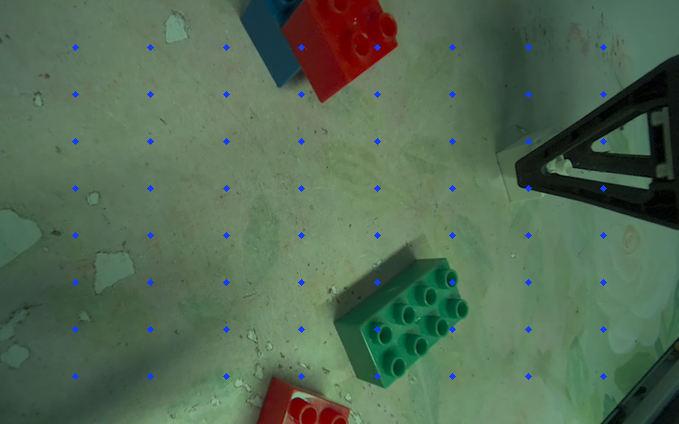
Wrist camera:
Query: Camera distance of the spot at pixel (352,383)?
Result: That's 6.9 inches.
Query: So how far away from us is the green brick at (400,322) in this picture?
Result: Close to 6.6 inches.
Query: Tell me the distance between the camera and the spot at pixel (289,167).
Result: That's 6.6 inches.
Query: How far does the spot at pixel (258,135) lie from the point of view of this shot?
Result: Somewhere near 6.3 inches.
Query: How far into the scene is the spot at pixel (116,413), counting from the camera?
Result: Depth: 4.4 inches.
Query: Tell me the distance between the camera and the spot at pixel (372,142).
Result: The depth is 7.8 inches.
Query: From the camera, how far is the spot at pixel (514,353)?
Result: I'd estimate 10.0 inches.
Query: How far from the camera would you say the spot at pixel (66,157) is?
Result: It's roughly 4.5 inches from the lens.
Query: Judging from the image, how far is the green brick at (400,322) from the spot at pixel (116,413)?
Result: 4.8 inches or so.
